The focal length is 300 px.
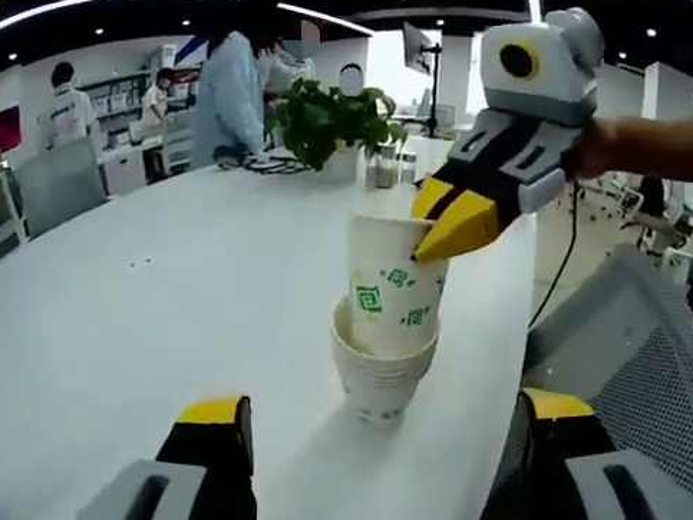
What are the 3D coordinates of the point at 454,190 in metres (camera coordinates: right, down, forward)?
(0.062, -0.041, 0.165)

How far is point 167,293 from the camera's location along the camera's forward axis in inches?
15.80

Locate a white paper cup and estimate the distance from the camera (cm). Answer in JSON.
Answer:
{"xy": [379, 374], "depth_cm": 18.3}

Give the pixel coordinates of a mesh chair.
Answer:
[647,385]

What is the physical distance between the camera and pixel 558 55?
0.112 meters

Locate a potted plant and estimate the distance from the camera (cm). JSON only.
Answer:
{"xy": [323, 128], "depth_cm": 73.0}

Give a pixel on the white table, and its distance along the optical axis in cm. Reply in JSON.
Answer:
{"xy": [131, 299], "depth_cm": 38.2}

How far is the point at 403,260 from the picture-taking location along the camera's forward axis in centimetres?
16.3

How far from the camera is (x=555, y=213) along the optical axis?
2978 mm

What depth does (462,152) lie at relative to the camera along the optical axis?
18.1 cm

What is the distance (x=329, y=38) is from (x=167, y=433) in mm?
7045

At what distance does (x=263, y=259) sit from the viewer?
490 millimetres

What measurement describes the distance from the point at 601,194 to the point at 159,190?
194.74 inches

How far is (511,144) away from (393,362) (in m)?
0.166

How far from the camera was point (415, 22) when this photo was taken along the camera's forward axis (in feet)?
14.520

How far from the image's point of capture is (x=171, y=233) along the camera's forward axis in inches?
22.85

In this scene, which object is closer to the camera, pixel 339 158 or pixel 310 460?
pixel 310 460

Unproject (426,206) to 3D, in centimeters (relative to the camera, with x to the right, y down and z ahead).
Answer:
(4.6, -3.1, 16.8)

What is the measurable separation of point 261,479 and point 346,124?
760mm

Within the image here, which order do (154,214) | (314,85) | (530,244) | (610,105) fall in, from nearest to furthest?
(530,244), (154,214), (314,85), (610,105)

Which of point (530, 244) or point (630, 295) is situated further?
point (530, 244)
